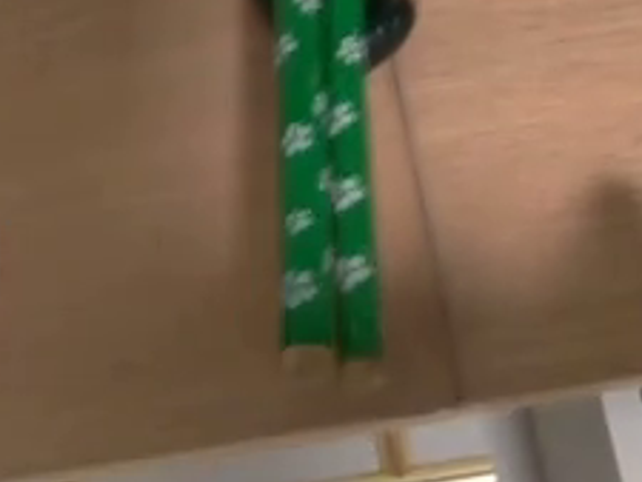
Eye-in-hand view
The depth offset of the point at column 629, row 463 relative to the point at column 152, row 300 is 26.1 centimetres.
Measured from the camera, the point at column 426, row 12 is 19.4 centimetres away.
The distance between the lens and the point at column 517, row 155 is 18.4 centimetres.
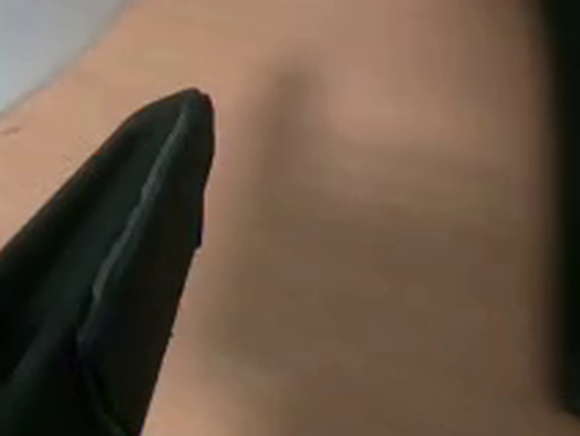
Measured from the camera, the point at column 191, row 371 is 18.2 centimetres away.
The distance between the lens and the point at column 450, row 126 is 19.4 centimetres.
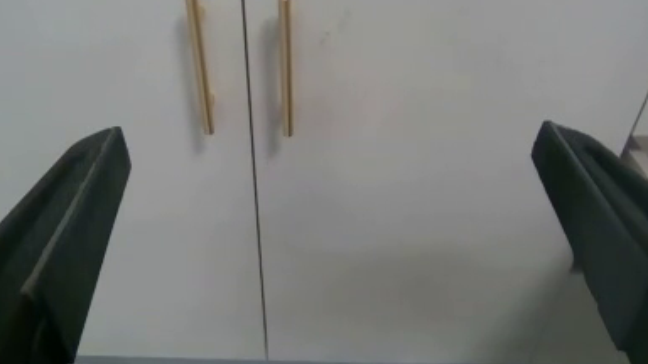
Measured from the camera, the cabinet doors @ column 262, row 127 are 58.3 centimetres away.
The distance between the lens and the point at column 387, row 256 is 72.4 centimetres.
